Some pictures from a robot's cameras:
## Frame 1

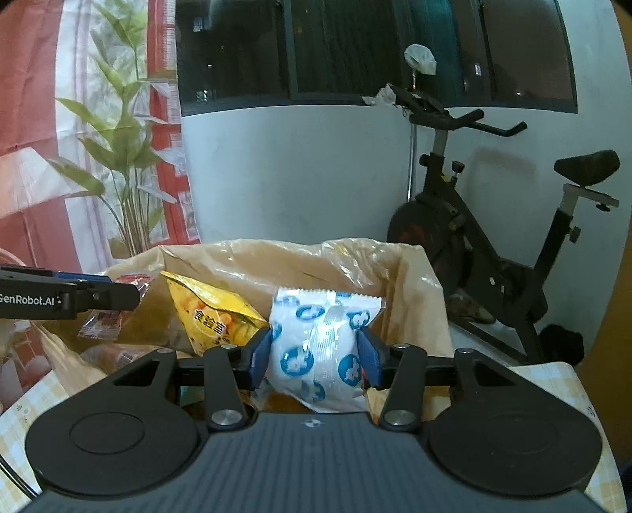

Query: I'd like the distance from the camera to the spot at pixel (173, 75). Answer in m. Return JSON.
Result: {"result_m": 0.637}
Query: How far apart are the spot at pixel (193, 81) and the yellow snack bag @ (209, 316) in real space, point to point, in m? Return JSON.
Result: {"result_m": 1.233}
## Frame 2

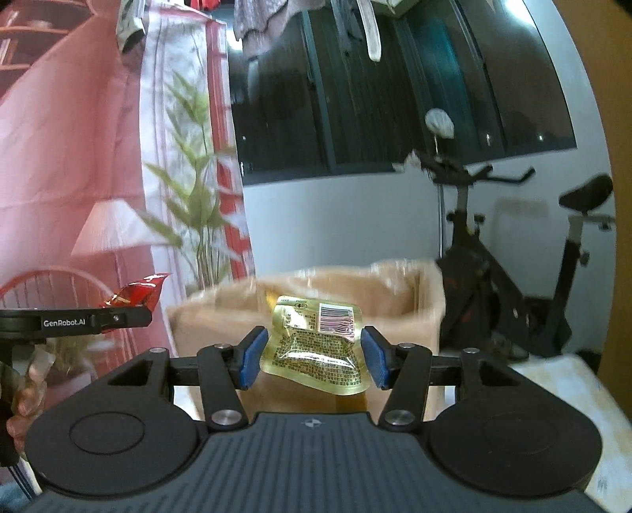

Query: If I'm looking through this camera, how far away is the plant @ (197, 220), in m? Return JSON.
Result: {"result_m": 0.805}
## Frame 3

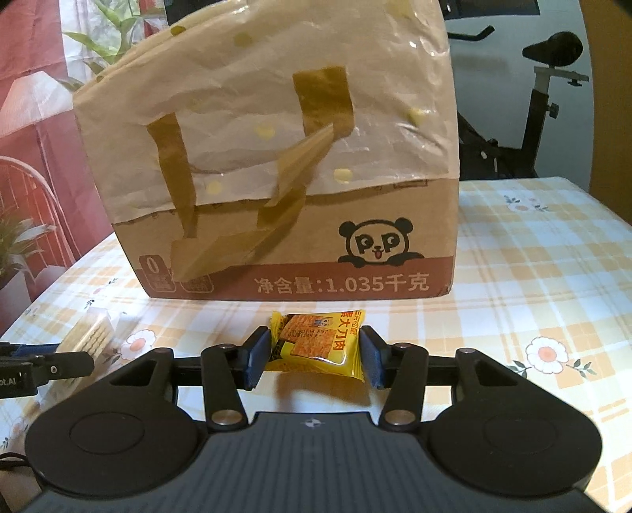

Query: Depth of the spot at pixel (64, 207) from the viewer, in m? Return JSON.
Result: {"result_m": 0.445}
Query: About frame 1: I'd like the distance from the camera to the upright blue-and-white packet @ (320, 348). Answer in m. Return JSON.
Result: {"result_m": 0.121}
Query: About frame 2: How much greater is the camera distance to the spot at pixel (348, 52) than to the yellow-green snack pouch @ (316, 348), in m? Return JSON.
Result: {"result_m": 0.990}
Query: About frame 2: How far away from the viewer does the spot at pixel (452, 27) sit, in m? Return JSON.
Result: {"result_m": 1.295}
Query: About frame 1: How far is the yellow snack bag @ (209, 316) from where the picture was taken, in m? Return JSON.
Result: {"result_m": 0.242}
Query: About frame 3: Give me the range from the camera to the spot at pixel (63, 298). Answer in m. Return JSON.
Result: {"result_m": 0.325}
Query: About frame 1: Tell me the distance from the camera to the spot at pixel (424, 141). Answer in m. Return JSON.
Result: {"result_m": 1.408}
